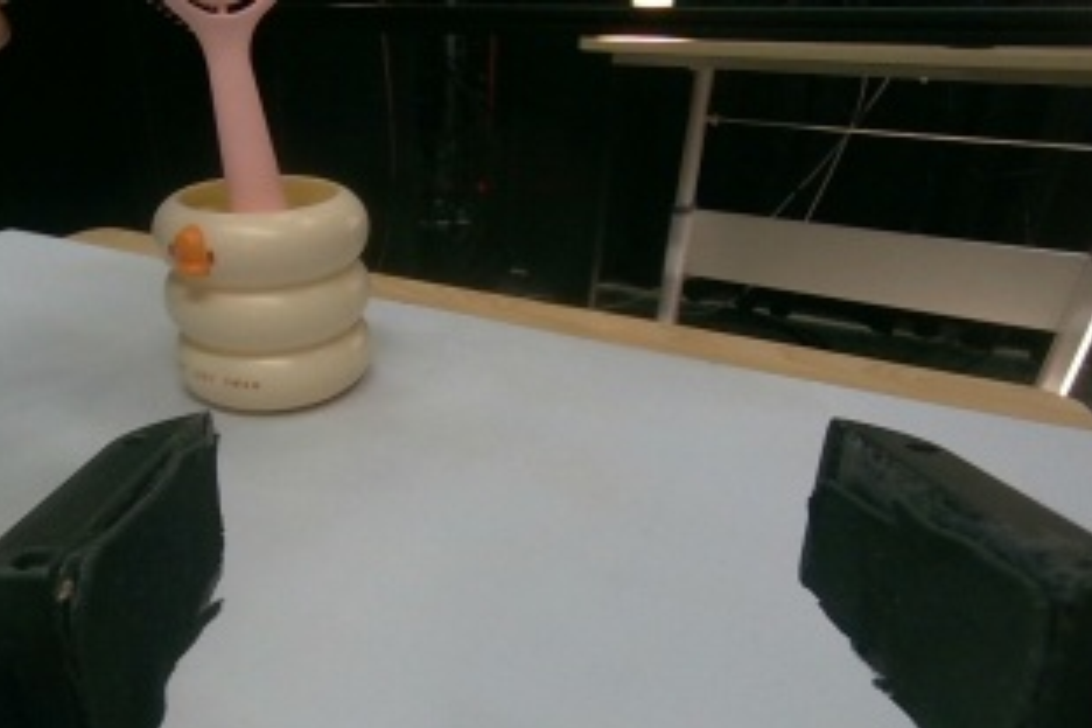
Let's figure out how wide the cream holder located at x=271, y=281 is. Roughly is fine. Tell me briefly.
Something like 97 mm.
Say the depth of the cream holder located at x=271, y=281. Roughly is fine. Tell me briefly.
Approximately 342 mm.
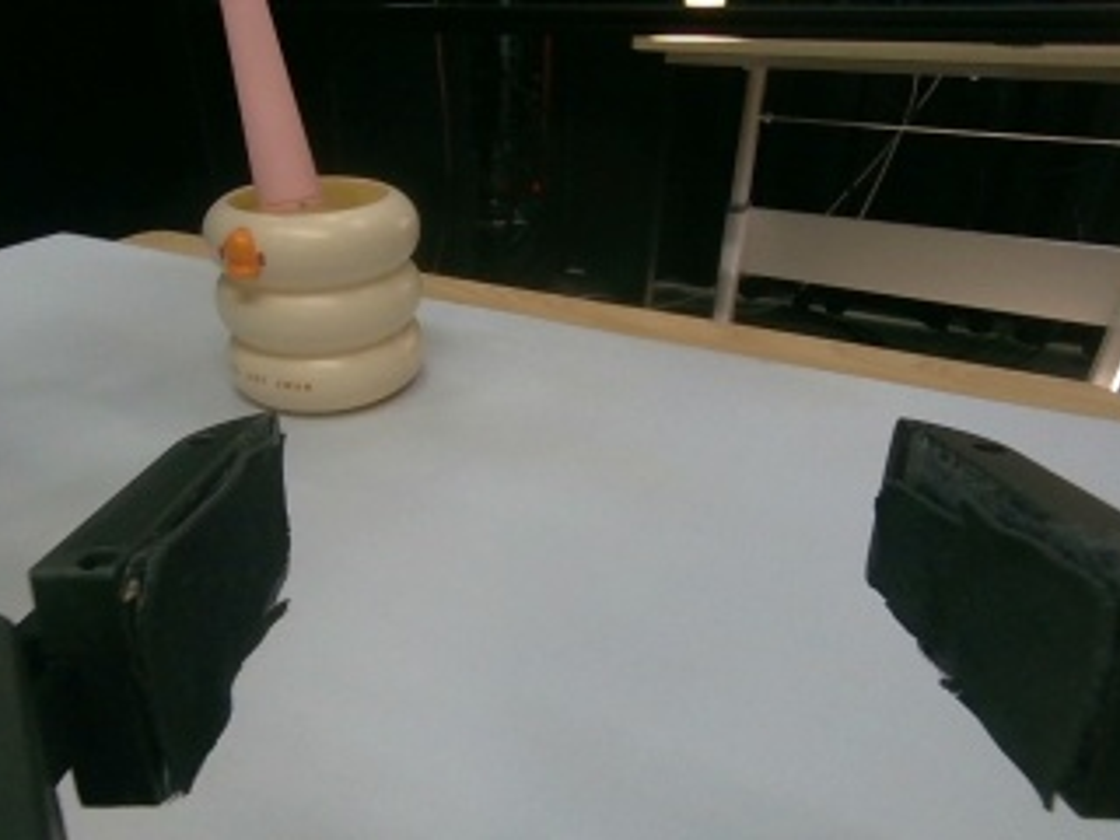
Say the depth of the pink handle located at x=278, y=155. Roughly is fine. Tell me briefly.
Approximately 354 mm.
